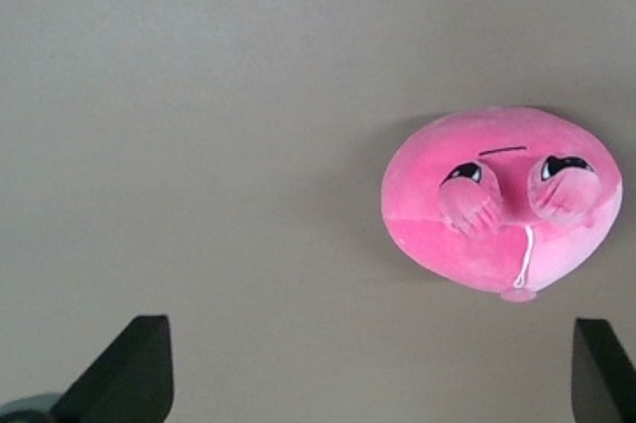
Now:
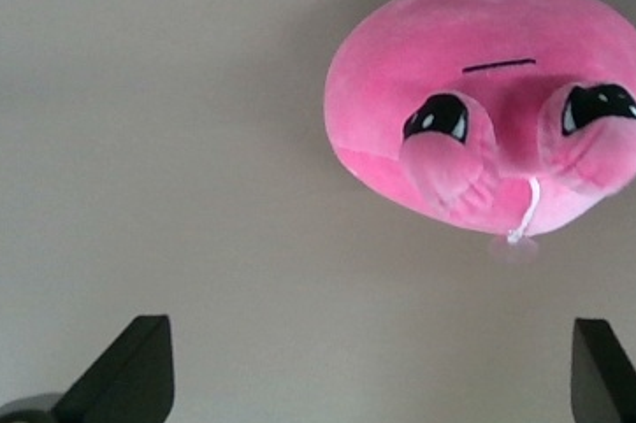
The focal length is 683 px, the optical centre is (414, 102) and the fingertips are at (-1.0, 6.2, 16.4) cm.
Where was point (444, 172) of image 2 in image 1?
[465, 198]
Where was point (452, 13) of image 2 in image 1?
[472, 121]
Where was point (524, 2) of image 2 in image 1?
[520, 116]
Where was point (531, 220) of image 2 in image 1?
[529, 262]
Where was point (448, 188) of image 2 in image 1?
[468, 208]
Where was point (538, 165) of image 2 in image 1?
[530, 213]
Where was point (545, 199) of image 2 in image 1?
[537, 243]
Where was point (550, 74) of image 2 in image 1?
[536, 155]
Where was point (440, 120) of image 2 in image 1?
[463, 172]
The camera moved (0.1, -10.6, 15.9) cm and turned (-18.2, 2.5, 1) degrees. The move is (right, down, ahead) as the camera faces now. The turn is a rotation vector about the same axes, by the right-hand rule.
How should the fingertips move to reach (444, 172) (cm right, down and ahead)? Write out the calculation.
Same point in image 1: (465, 198)
Lens distortion: small
Corrected for the turn = (465, 198) rotated by (18.2, -2.5, -1) degrees = (435, -22)
Parallax in y = -22 − 172 = -194 px
Pixels from centre = -22 − 102 = -124 px
Depth = (focal length × move down − pixels from centre × move ahead) ÷ parallax = (683 × (-10.6) − (-124) × 15.9) ÷ (-194) = (-7239.8 − (-1971.6)) ÷ (-194) = -5268.2 ÷ (-194) = 27.2 cm
Right of the camera = (x − centre x) × depth ÷ focal length = (444 − 414) × 27.2 ÷ 683 = 1.2 cm
Down from the camera = (y − centre y) × depth ÷ focal length = (172 − 102) × 27.2 ÷ 683 = 2.8 cm
Offset = (right, down, depth) − fingertips = (1.2, 2.8, 27.2) − (-1.0, 6.2, 16.4) = (2.2, -3.4, 10.8) cm
If I closed now, would that point be between the fingertips? no
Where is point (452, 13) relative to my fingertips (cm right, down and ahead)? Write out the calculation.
Same point in image 1: (472, 121)
Lens distortion: small
Corrected for the turn = (472, 121) rotated by (18.2, -2.5, -1) degrees = (442, -102)
Parallax in y = -102 − 13 = -115 px
Pixels from centre = -102 − 102 = -204 px
Depth = (focal length × move down − pixels from centre × move ahead) ÷ parallax = (683 × (-10.6) − (-204) × 15.9) ÷ (-115) = (-7239.8 − (-3243.6)) ÷ (-115) = -3996.2 ÷ (-115) = 34.7 cm
Right of the camera = (x − centre x) × depth ÷ focal length = (452 − 414) × 34.7 ÷ 683 = 1.9 cm
Down from the camera = (y − centre y) × depth ÷ focal length = (13 − 102) × 34.7 ÷ 683 = -4.5 cm
Offset = (right, down, depth) − fingertips = (1.9, -4.5, 34.7) − (-1.0, 6.2, 16.4) = (2.9, -10.7, 18.3) cm
If I closed now, would that point be between the fingertips? no
